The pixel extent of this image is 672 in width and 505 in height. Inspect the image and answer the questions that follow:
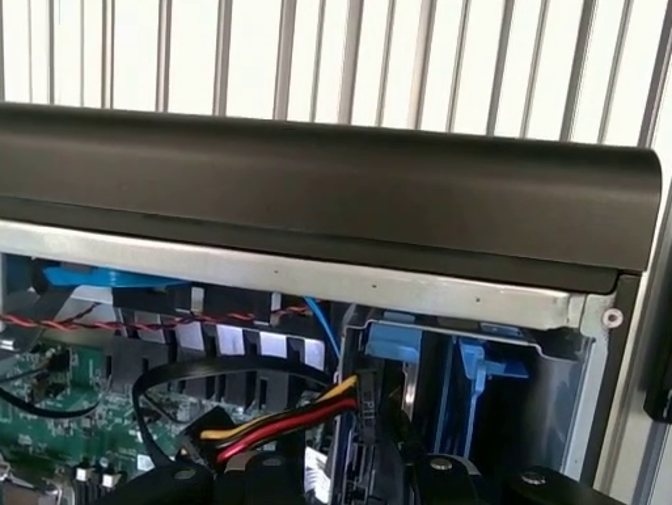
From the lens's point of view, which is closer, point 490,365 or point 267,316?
point 490,365

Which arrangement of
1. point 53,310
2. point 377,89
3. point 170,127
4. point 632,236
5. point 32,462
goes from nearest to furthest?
point 632,236
point 170,127
point 53,310
point 377,89
point 32,462

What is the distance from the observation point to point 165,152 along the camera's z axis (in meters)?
0.149

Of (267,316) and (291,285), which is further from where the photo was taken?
(267,316)

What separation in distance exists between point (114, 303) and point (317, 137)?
14.2 cm

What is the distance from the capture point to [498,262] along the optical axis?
0.138 meters

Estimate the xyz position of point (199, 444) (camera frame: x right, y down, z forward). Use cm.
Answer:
(-3.8, 5.4, 14.1)

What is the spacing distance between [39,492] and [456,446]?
325mm

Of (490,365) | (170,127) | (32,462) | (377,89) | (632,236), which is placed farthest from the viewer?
(32,462)

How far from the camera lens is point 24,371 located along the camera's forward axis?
34.4 centimetres

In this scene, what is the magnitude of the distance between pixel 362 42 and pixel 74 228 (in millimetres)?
209

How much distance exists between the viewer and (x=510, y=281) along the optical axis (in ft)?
0.454

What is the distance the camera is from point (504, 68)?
29.4 cm

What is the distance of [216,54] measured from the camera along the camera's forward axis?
319 millimetres

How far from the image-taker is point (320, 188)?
0.467 feet

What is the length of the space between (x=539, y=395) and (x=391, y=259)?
0.092m

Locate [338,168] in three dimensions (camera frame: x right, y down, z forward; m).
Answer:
(0.001, -0.023, 0.141)

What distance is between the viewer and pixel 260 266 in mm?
149

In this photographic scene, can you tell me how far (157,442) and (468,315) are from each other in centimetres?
27.3

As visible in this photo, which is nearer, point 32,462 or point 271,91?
point 271,91

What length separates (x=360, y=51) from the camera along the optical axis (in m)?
0.305

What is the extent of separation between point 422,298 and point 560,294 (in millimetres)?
35

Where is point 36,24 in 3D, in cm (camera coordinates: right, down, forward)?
(-19.8, -15.1, 33.4)
